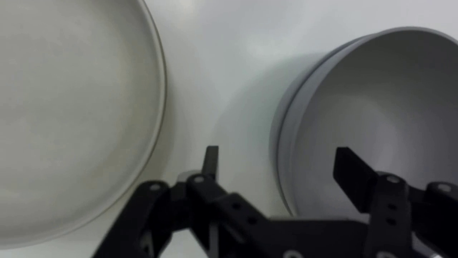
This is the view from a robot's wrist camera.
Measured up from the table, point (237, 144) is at 0 mm.
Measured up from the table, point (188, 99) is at 0 mm.
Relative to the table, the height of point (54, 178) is 22 mm.
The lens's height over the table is 240 mm.
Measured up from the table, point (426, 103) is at 39 mm.
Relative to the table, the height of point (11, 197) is 30 mm.
